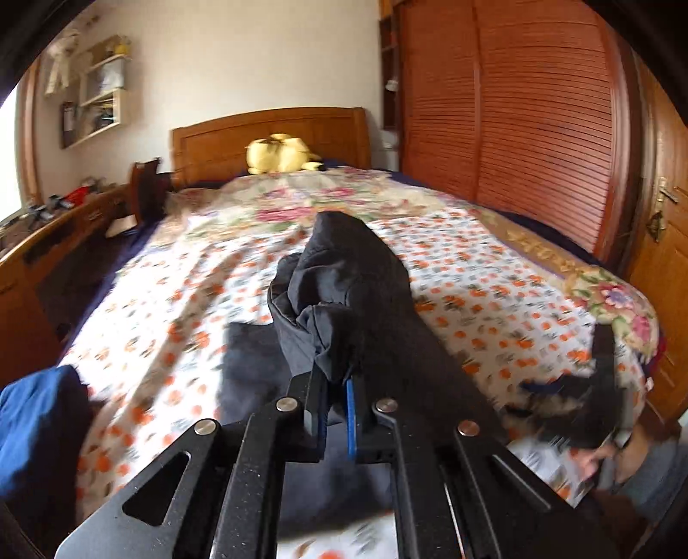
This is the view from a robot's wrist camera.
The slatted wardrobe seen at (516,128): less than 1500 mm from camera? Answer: Yes.
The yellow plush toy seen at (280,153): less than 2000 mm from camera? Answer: Yes.
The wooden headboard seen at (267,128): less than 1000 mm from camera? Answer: No.
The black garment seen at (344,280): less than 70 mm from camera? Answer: No.
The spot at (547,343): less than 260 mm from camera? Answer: No.
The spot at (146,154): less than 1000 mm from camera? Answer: No.
